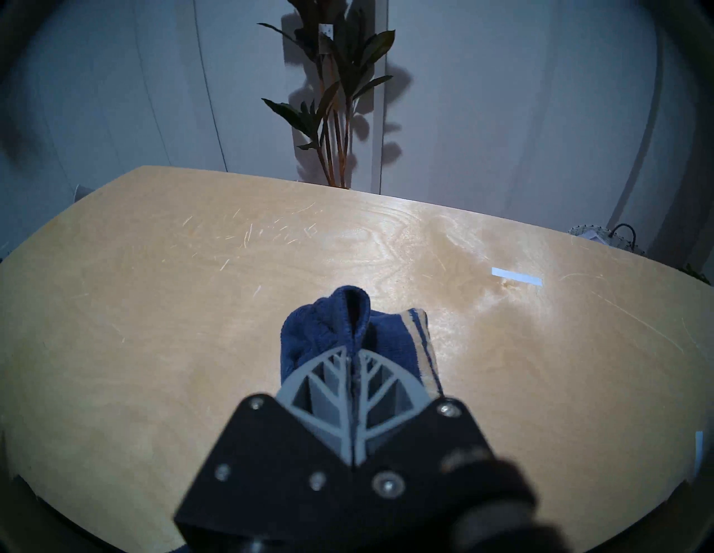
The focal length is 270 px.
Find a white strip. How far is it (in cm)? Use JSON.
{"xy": [519, 277], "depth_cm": 22.6}
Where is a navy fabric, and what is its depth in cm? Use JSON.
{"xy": [340, 319], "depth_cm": 12.6}
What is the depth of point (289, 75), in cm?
135.2
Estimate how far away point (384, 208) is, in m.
0.315
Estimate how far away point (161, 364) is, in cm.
16.9
